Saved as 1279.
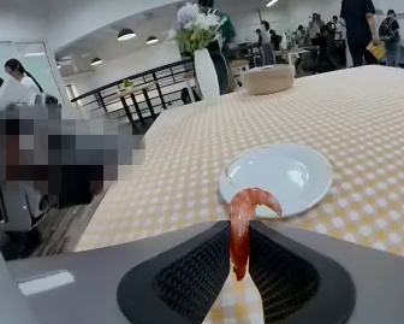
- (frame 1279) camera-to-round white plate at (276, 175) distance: 0.235 m.
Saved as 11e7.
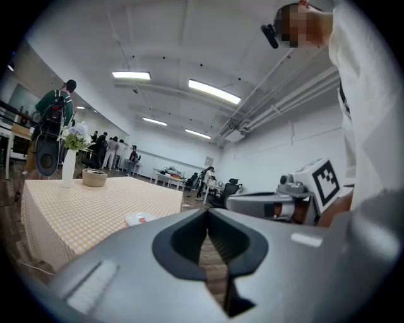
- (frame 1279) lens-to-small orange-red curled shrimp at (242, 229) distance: 0.113 m.
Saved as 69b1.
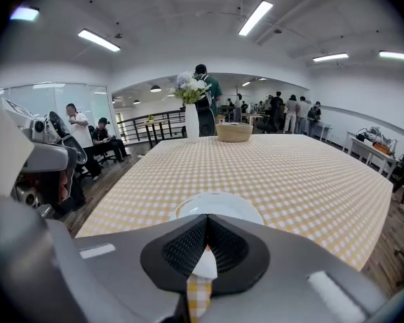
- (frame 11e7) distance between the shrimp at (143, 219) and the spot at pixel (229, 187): 2.585 m.
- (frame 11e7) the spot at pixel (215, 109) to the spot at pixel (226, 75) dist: 1.192 m.
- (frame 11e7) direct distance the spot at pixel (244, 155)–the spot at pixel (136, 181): 3.429 m.
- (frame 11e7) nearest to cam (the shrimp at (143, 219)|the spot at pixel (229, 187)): The shrimp at (143, 219).
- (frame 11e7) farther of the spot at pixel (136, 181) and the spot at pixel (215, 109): The spot at pixel (215, 109).
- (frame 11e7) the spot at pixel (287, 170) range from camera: 1.626 m.
